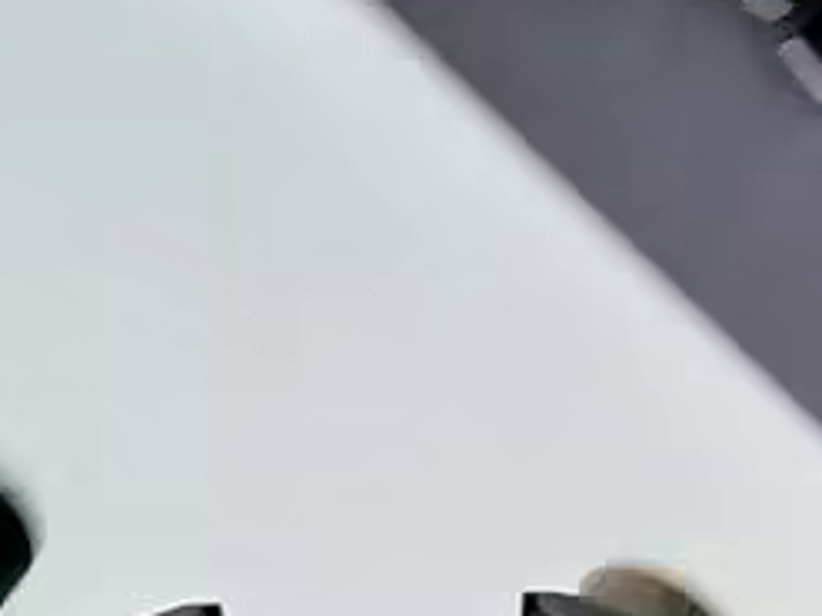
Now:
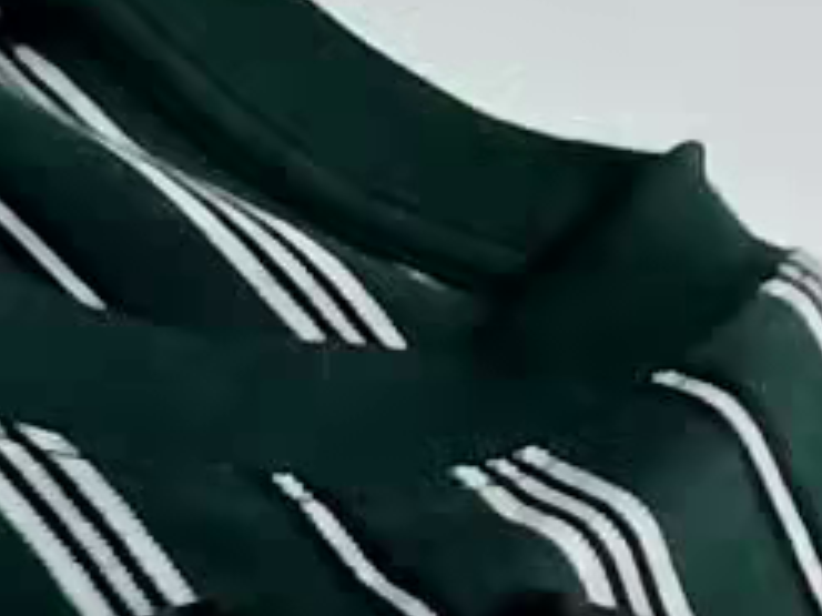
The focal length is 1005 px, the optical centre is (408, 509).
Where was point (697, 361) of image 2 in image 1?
out of view
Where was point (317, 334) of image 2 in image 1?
out of view
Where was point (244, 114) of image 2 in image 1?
out of view
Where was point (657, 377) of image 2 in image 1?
out of view
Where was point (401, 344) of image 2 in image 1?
out of view
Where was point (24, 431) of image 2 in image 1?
out of view
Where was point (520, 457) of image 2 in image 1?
out of view
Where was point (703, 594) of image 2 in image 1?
out of view
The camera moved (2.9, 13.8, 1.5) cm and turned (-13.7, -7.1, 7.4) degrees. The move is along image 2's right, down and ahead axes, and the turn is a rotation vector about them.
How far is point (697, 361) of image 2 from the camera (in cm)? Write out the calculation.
Same point in image 1: out of view, so can't triangulate
Depth ≈ 12.3 cm
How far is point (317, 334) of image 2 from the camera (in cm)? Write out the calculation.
Same point in image 1: out of view, so can't triangulate
Depth ≈ 12.0 cm
